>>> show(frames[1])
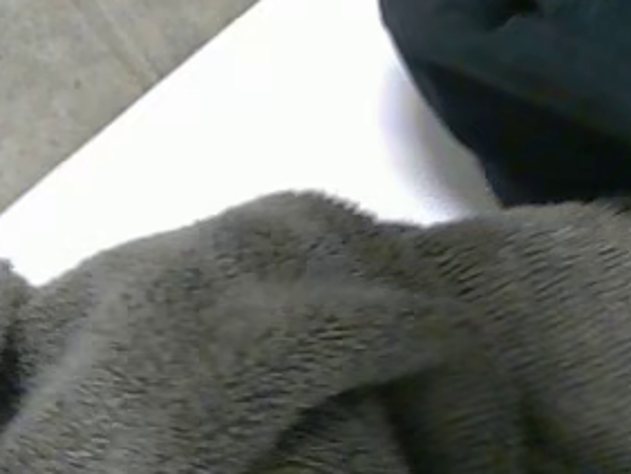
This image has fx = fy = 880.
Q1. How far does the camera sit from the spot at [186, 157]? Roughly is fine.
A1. The spot at [186, 157] sits about 59 cm away.

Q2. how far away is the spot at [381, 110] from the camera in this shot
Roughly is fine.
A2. Looks like 53 cm.

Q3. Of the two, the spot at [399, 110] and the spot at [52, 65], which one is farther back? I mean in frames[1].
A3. The spot at [52, 65] is further away.

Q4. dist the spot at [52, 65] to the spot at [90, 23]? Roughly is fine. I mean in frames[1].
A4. ~4 cm

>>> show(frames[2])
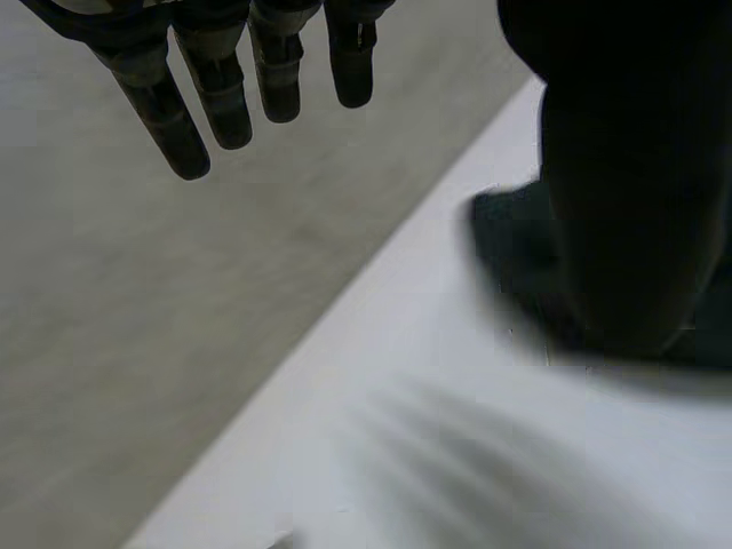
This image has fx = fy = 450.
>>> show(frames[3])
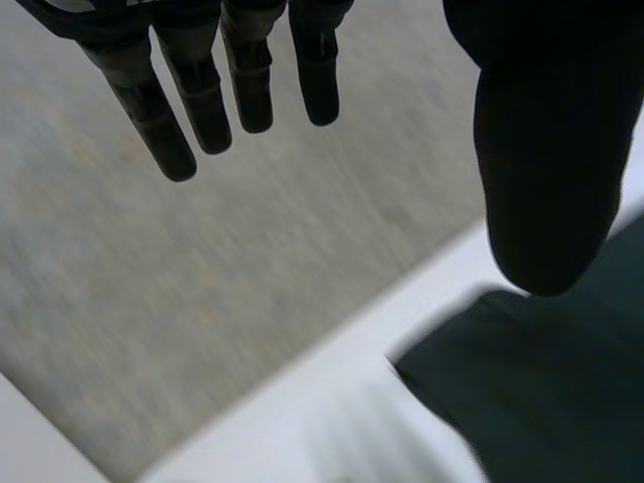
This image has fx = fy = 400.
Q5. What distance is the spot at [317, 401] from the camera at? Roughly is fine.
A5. Estimated at 55 cm.

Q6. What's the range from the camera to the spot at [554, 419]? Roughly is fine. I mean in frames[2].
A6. Its depth is about 37 cm.

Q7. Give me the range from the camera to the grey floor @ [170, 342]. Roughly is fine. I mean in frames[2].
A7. Close to 60 cm.

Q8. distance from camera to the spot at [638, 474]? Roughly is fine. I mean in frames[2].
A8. Roughly 30 cm.

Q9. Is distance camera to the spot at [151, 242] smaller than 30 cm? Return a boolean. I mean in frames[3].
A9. False

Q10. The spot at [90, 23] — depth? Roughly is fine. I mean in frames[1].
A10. Maybe 64 cm.

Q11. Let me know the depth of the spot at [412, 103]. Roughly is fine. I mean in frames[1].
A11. It's about 52 cm away.

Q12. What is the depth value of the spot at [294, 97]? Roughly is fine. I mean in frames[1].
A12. It's roughly 58 cm from the lens.

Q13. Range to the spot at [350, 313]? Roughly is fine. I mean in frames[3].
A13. Close to 66 cm.

